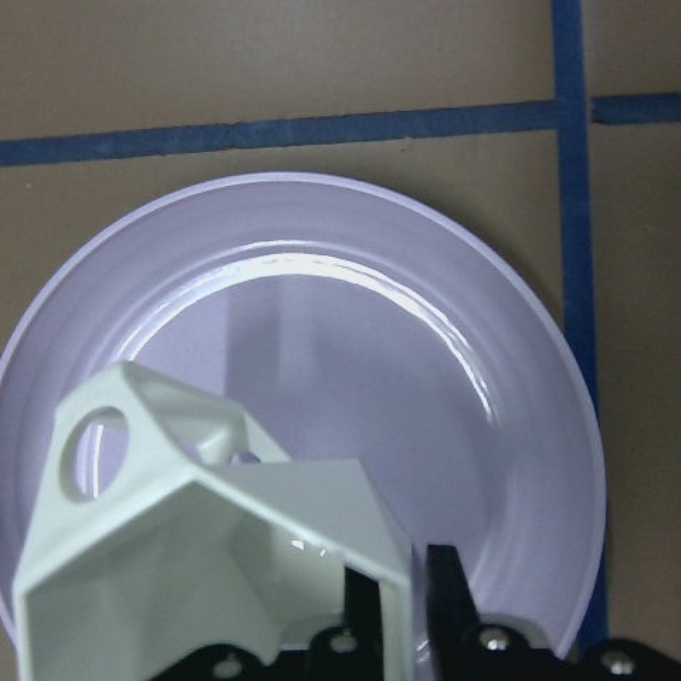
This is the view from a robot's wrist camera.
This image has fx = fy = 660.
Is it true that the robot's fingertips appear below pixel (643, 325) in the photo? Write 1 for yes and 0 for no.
1
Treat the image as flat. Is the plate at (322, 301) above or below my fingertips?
Above
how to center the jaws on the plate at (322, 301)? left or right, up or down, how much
Left by 2.4 centimetres, up by 6.5 centimetres
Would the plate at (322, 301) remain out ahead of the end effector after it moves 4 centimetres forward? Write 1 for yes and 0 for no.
1
